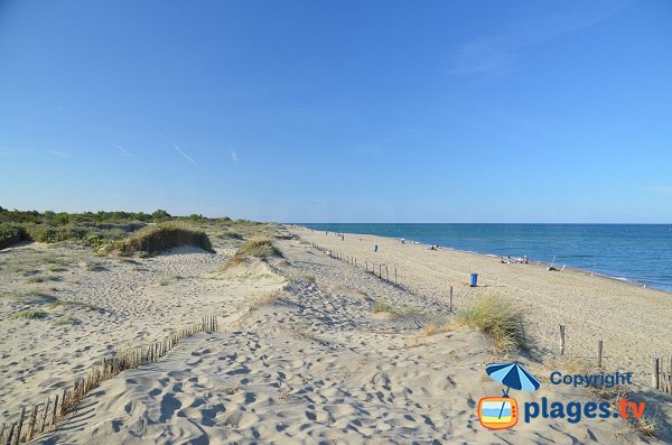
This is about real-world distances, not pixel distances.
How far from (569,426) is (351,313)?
27.4ft

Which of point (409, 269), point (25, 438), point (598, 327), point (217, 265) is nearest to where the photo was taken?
point (25, 438)

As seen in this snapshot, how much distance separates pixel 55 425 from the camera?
4465mm

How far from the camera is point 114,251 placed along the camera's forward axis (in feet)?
83.0

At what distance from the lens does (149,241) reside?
2703 cm

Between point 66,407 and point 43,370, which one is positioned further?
point 43,370

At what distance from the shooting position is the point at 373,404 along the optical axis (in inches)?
224

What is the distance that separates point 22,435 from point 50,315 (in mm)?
8222

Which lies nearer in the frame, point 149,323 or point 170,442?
point 170,442

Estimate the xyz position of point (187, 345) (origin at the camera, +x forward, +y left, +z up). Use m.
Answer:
(7.84, 2.95, -2.45)

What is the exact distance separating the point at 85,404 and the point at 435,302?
15.4 metres

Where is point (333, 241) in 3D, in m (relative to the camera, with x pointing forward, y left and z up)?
(65.94, 0.47, -3.18)

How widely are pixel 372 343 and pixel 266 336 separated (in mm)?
2409

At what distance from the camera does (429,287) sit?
2336 centimetres

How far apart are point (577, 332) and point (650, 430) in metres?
11.1

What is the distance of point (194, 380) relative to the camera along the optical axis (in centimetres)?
599

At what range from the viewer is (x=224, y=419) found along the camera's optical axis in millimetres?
4855

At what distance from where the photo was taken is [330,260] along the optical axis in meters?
31.0

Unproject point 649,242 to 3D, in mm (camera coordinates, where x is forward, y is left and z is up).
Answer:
(72188, -57220, -3685)

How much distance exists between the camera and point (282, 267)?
72.8ft

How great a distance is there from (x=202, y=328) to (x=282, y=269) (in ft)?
38.7

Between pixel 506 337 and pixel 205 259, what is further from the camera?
pixel 205 259

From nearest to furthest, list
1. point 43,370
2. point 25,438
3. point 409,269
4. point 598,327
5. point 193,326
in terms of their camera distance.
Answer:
1. point 25,438
2. point 43,370
3. point 193,326
4. point 598,327
5. point 409,269
